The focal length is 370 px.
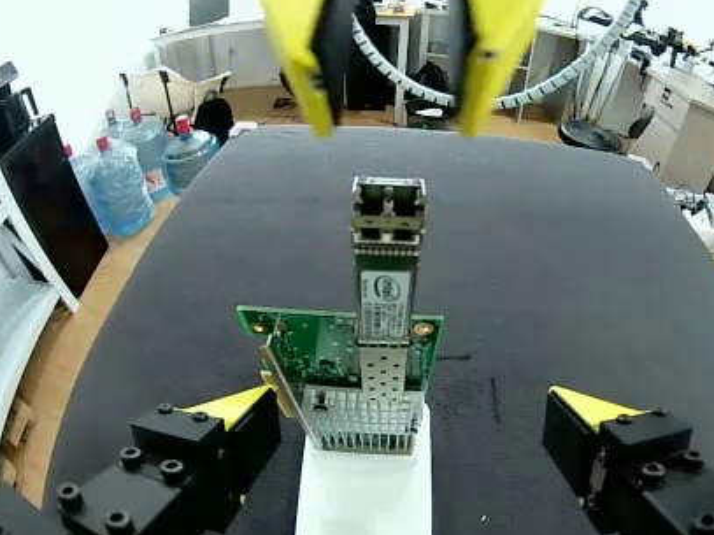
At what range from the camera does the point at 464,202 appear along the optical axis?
39.5cm

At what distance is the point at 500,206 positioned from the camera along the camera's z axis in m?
0.389

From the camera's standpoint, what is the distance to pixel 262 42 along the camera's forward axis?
2.515 metres

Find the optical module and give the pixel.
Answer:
(385, 241)

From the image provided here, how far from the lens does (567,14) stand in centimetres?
189.9

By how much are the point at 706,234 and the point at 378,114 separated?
2100mm

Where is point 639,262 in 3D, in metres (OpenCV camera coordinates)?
(0.308, -0.004, 0.319)

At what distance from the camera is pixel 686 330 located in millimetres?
252

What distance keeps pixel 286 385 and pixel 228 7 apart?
8.863ft

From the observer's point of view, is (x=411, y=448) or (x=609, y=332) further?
(x=609, y=332)

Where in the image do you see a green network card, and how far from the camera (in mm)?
[342,348], 126 mm

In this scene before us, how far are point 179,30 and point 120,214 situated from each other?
1.341 metres

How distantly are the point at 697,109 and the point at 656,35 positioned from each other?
0.485 meters

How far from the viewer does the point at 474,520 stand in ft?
0.592

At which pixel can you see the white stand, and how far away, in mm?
(360, 502), 189 mm

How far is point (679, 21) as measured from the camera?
146.3 cm

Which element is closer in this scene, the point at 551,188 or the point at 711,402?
the point at 711,402

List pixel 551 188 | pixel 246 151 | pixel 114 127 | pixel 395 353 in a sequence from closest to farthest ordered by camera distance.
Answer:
pixel 395 353 → pixel 551 188 → pixel 246 151 → pixel 114 127

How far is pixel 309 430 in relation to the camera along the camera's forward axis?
0.570ft

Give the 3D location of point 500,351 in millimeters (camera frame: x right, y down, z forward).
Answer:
(110, 66, 265)
